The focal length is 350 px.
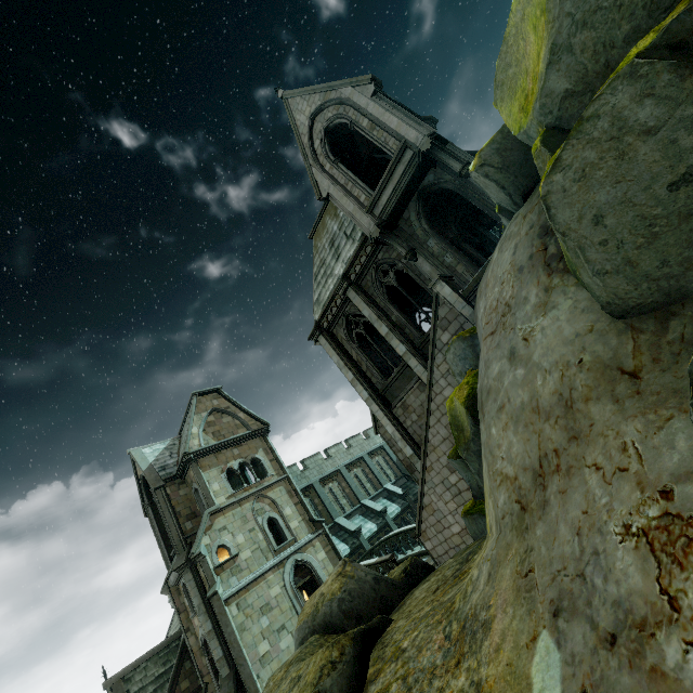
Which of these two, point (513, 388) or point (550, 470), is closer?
point (550, 470)

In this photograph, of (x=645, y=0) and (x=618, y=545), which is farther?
(x=645, y=0)

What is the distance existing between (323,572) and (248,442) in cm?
1016

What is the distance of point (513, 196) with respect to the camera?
8000 mm

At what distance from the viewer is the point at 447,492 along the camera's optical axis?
42.1 ft

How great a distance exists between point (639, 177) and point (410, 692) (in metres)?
6.39

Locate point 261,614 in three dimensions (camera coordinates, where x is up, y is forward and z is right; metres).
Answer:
(-14.60, 18.88, -4.63)

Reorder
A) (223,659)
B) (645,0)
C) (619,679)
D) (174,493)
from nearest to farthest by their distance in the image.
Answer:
(619,679)
(645,0)
(223,659)
(174,493)

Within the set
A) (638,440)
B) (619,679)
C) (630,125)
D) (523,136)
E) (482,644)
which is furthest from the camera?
(523,136)

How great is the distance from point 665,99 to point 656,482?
3.52 m

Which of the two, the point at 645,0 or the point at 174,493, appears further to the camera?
the point at 174,493

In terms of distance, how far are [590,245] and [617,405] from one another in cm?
182

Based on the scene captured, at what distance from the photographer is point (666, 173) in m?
3.40

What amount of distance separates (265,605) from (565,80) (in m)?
24.4

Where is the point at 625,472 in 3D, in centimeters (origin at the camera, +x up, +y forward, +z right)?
(-114, 312, 251)

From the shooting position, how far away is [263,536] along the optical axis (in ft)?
72.0

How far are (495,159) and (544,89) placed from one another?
243 cm

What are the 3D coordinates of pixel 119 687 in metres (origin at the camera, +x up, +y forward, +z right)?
(-22.16, 22.55, -14.76)

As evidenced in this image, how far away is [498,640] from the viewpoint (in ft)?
11.6

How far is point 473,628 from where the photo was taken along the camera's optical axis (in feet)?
13.5

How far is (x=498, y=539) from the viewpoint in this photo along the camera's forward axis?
15.4ft

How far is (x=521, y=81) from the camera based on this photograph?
664 cm

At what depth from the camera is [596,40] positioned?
4.86 m
